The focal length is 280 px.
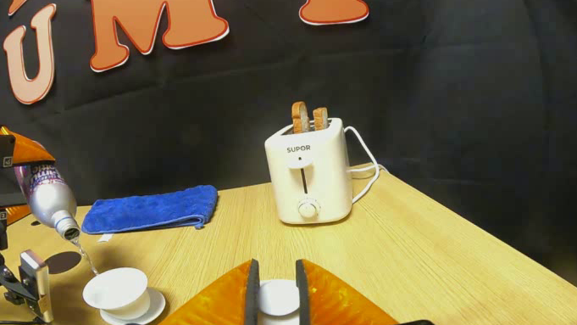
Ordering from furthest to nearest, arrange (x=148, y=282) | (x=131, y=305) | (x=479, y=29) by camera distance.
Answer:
(x=479, y=29)
(x=148, y=282)
(x=131, y=305)

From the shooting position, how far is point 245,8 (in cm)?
49.5

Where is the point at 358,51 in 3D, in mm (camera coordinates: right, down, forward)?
(163, -281, 550)

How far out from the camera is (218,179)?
0.666 meters

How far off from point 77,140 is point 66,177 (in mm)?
161

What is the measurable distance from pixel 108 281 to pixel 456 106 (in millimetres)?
713

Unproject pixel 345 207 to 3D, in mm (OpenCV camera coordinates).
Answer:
(90, 81, 418)

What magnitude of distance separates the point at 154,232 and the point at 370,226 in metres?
0.406

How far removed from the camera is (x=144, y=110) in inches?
22.56

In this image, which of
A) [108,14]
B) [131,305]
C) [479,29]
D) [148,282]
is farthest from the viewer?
[108,14]

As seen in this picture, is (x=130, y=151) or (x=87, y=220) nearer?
(x=87, y=220)

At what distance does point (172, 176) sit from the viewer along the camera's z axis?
0.651m

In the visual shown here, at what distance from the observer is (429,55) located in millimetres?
529

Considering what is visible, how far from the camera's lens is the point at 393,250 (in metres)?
0.313

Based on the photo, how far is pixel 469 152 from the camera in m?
0.528

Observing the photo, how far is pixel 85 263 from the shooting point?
352mm

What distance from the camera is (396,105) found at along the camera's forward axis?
610 millimetres

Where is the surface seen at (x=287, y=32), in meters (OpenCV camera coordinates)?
(0.002, -0.318, 0.527)

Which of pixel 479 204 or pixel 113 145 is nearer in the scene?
pixel 479 204

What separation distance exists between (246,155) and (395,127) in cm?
37.9

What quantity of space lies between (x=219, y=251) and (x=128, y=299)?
0.204 meters

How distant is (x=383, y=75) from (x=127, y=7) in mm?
644

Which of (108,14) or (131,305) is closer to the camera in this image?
(131,305)
